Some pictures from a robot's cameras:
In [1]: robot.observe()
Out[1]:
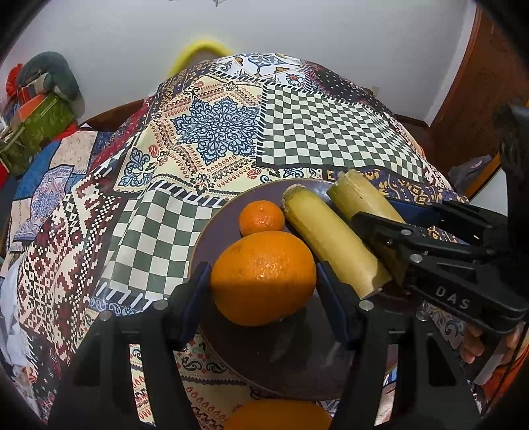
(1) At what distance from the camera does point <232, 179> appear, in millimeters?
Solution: 214 mm.
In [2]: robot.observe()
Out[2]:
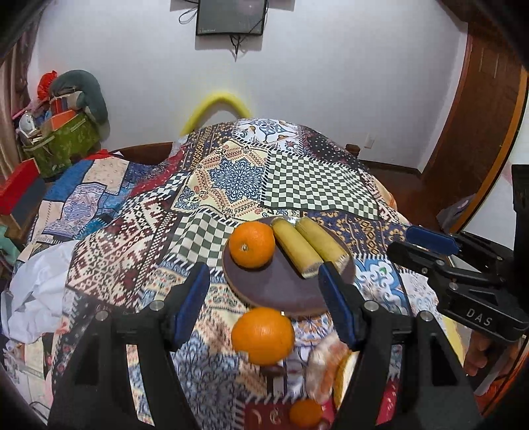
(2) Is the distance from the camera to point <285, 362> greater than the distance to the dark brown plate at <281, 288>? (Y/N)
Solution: N.
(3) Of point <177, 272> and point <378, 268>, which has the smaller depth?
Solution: Point <177, 272>.
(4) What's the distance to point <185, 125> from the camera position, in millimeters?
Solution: 1263 mm.
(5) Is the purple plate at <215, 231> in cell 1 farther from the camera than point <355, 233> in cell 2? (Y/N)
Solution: N.
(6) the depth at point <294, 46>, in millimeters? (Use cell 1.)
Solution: 916 mm.
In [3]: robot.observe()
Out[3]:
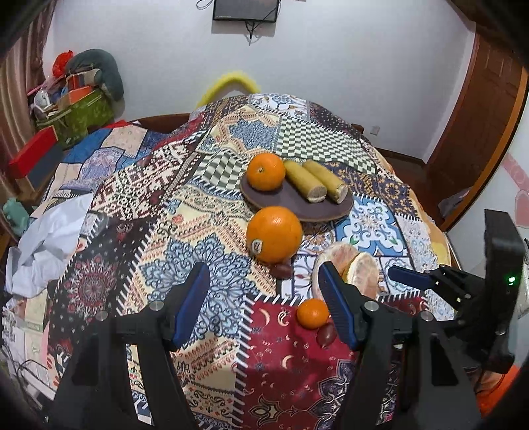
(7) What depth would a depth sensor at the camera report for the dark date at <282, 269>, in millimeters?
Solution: 230 mm.
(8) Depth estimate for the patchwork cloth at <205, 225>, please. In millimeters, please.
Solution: 266 mm.
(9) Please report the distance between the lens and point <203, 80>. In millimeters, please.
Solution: 1162 mm.
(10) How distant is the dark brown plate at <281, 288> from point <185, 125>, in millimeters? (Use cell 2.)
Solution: 1370 mm.
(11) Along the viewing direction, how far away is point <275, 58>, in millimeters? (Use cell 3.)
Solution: 1091 mm.
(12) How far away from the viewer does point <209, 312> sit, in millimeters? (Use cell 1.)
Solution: 117 mm.
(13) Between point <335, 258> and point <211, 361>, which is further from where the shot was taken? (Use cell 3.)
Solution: Point <335, 258>.
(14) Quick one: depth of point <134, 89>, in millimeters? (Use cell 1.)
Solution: 908 mm.
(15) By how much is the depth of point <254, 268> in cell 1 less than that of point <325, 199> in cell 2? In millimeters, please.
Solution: 323 mm.
